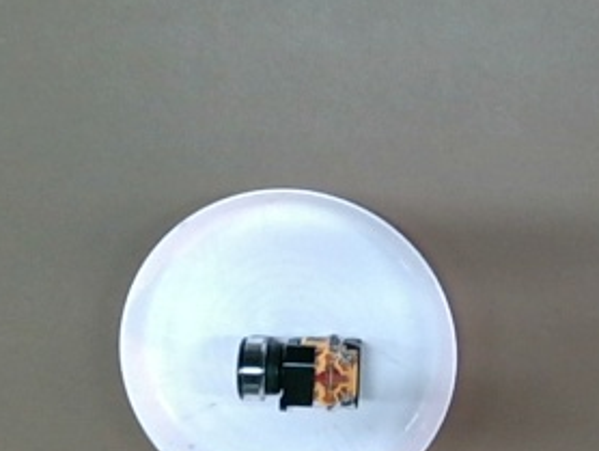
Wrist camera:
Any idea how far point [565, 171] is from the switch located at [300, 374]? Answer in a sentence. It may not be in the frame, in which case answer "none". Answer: The segment joining point [565, 171] and the switch located at [300, 374] has a length of 180mm.
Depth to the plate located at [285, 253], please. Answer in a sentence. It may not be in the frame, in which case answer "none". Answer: The plate located at [285, 253] has a depth from the camera of 466mm.
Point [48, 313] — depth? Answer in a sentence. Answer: The camera is separated from point [48, 313] by 493mm.
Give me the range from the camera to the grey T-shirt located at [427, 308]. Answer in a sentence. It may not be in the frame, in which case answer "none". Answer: none
